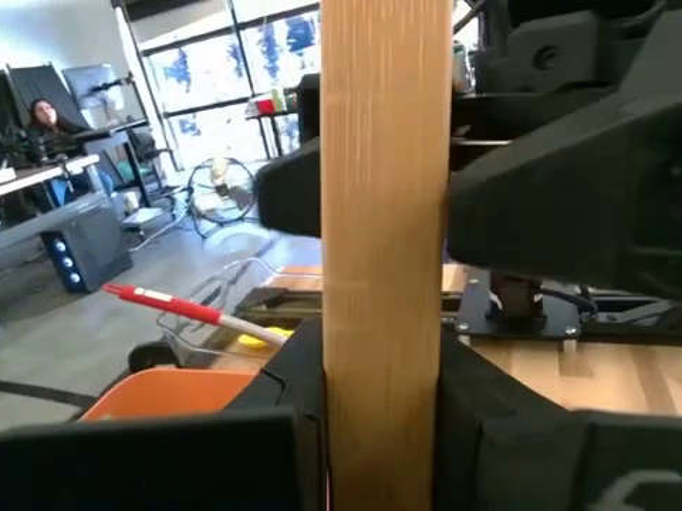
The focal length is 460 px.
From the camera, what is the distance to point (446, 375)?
0.08m

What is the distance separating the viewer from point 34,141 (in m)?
3.38

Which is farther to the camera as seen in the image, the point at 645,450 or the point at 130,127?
the point at 130,127

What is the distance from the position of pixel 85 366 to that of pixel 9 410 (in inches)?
14.39

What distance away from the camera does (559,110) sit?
129 mm

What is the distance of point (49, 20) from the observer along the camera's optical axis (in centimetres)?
410.2

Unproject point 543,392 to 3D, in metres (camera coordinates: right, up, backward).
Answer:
(0.190, -0.129, -0.433)

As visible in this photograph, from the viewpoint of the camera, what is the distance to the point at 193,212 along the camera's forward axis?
13.107 feet

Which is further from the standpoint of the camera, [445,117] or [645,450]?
[445,117]

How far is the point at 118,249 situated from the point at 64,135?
40.48 inches

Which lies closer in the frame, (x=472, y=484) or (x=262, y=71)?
(x=472, y=484)

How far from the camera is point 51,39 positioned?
412.0 centimetres

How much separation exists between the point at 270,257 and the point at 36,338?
1.52 m

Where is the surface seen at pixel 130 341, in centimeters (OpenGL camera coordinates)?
(-115.5, -47.1, -247.8)

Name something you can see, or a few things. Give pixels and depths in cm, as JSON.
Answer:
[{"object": "wooden turner", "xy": [384, 213], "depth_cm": 7.4}]

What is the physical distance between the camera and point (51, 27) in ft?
13.51

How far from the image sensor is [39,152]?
3411 millimetres

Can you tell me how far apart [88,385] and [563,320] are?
2269 mm
